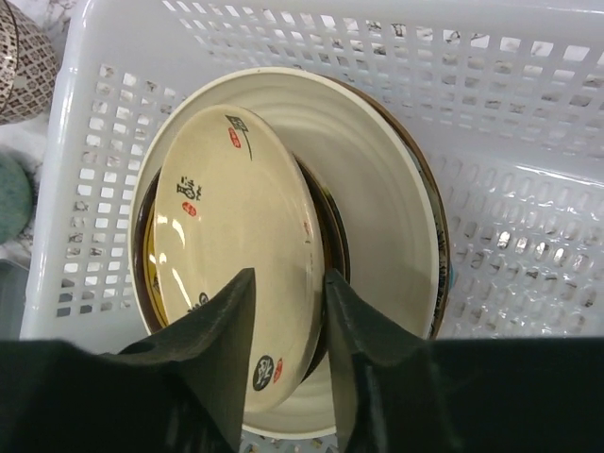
Give me the depth of the surface at column 102, row 70.
1. 21.3 centimeters
2. 13.6 centimeters

1. 21.3 centimeters

How far is the surface at column 103, row 75 from where the picture was taken?
1. 21.4 centimeters
2. 91.7 centimeters
3. 34.7 centimeters
4. 56.4 centimeters

1. 21.4 centimeters

depth from camera for the surface at column 578, row 195
1. 19.6 centimeters
2. 10.1 centimeters

1. 19.6 centimeters

Let me know the depth of the surface at column 504, row 247.
1. 21.2 centimeters
2. 45.8 centimeters
3. 214.2 centimeters
4. 99.1 centimeters

1. 21.2 centimeters

Measure how much further back the surface at column 226, row 241 is relative to the surface at column 441, row 213.
1. 3.2 centimeters
2. 5.8 centimeters

1. 3.2 centimeters

